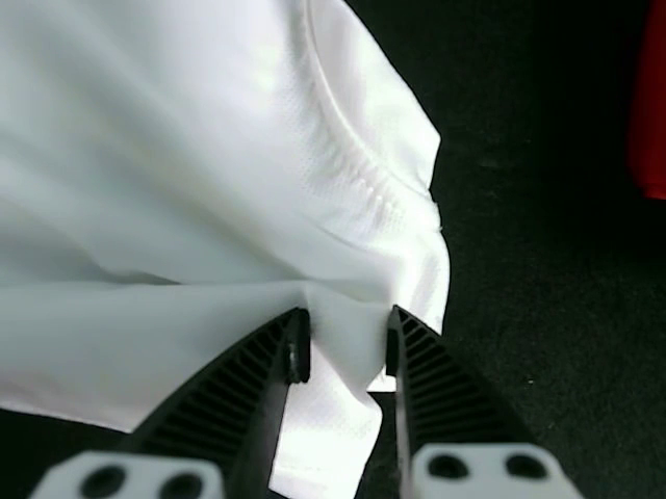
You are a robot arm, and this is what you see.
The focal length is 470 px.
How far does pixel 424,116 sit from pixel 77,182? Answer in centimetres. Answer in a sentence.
The vector from pixel 77,182 to pixel 424,116 has a length of 11 centimeters.
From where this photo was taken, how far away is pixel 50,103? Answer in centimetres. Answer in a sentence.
Relative to the camera, pixel 50,103 sits at a depth of 14 centimeters.
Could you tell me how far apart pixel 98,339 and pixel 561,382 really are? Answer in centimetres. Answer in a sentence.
The vector from pixel 98,339 to pixel 561,382 has a length of 14 centimeters.
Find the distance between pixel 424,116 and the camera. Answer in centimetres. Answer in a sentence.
From where the picture was taken, pixel 424,116 is about 14 centimeters away.
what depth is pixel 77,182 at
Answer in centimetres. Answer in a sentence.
Pixel 77,182 has a depth from the camera of 14 centimeters.
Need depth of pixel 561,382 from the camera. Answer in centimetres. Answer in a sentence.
Relative to the camera, pixel 561,382 sits at a depth of 15 centimeters.
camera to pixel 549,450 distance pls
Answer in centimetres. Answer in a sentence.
Pixel 549,450 appears at a camera distance of 15 centimeters.
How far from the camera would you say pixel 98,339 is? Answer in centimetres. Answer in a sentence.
The camera depth at pixel 98,339 is 14 centimeters.
